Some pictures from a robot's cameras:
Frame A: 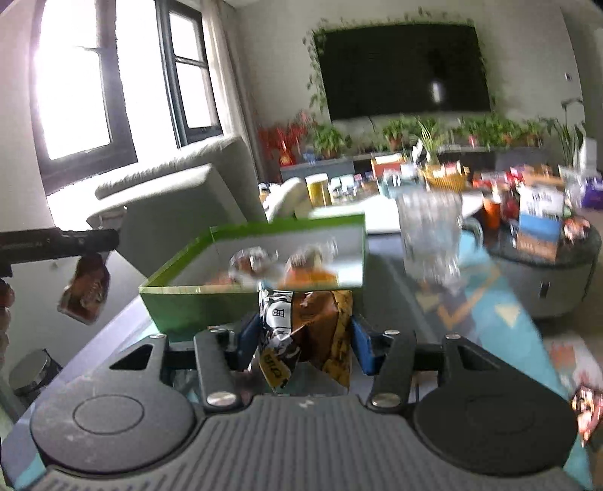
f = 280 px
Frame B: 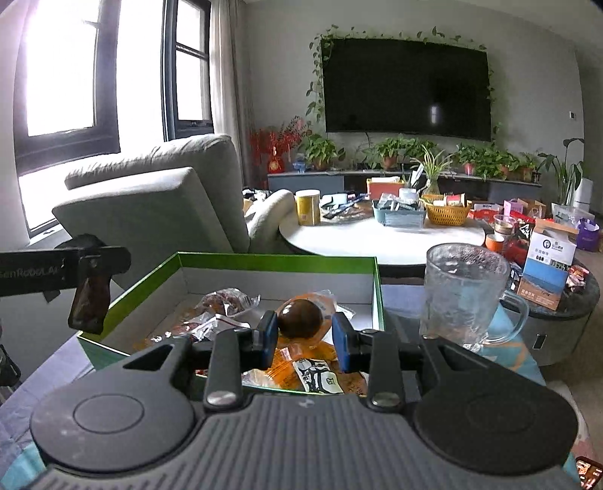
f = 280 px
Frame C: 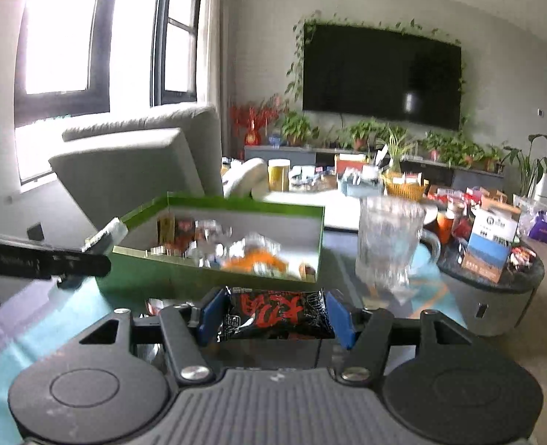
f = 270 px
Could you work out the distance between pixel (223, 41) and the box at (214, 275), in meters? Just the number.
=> 2.66
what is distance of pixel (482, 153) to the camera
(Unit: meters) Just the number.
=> 2.02
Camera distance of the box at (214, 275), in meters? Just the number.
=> 0.24
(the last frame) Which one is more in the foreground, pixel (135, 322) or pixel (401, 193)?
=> pixel (135, 322)
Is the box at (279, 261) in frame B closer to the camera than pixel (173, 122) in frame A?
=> yes
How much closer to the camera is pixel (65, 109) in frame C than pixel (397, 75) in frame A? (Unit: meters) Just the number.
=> 1.07
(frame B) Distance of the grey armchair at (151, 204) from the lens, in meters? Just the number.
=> 0.54
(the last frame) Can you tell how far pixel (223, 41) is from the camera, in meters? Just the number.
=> 2.18
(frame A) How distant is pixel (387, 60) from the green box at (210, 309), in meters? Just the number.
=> 2.65
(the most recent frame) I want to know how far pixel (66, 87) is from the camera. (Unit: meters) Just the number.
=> 1.02
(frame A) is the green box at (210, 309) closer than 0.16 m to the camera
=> no
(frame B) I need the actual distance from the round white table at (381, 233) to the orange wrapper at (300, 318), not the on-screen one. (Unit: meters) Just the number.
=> 0.78
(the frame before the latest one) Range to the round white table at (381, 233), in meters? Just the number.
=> 0.87
